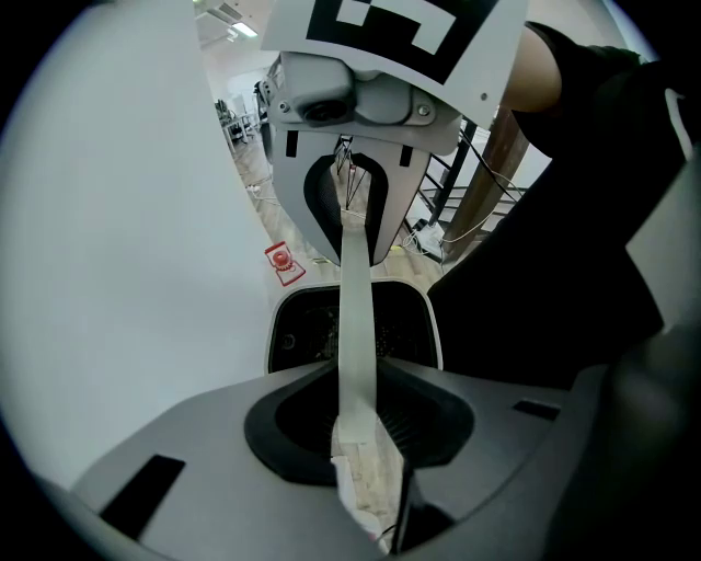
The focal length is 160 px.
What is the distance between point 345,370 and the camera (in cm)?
8.4

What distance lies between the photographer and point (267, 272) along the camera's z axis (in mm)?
799

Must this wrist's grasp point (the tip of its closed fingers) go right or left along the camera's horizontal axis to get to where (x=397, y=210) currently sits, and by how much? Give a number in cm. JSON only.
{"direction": "right", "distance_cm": 2.1}

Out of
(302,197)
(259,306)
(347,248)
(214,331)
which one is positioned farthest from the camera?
(259,306)

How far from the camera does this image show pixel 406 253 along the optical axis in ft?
4.437

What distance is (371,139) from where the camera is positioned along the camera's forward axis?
75 millimetres

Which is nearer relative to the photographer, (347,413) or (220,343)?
(347,413)

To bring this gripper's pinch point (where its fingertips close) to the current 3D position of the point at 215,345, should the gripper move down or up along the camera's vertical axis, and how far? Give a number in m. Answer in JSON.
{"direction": "down", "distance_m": 0.145}

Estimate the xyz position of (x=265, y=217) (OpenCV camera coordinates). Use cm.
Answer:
(-93.3, -66.2, 158.4)

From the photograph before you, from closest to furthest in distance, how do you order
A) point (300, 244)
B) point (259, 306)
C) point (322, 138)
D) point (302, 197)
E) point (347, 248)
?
point (322, 138)
point (302, 197)
point (347, 248)
point (259, 306)
point (300, 244)

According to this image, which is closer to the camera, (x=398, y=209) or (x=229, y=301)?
(x=398, y=209)

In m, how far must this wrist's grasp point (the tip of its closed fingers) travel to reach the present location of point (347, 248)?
0.080

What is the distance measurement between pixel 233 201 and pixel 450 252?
56.00 inches

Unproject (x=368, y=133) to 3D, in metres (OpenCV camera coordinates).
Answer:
(0.008, -0.078, 0.071)

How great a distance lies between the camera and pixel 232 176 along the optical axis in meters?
0.537

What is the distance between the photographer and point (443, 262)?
128.3 cm

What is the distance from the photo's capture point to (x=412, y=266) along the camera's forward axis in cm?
128.3

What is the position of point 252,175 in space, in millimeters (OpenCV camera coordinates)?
(-1559, -1607, 2086)

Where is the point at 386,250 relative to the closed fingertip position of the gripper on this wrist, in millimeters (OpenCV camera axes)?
(17, -76, 16)

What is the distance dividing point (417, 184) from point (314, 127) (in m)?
0.068

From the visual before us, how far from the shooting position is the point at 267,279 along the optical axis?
2.629 feet

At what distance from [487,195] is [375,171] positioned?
1266mm

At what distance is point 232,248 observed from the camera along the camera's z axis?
557 mm

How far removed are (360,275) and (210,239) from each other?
57.0cm

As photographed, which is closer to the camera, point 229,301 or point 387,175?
point 387,175

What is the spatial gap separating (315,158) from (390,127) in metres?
0.044

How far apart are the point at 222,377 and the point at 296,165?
603 mm
